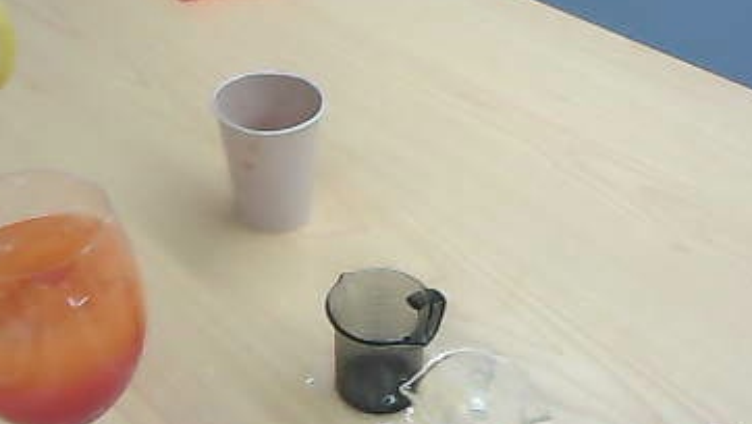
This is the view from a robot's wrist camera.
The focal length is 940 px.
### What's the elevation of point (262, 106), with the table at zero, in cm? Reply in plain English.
It's 7.0 cm up.

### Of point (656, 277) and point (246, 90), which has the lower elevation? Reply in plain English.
Point (656, 277) is lower.

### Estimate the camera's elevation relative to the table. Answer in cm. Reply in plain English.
The camera is at 43.2 cm.

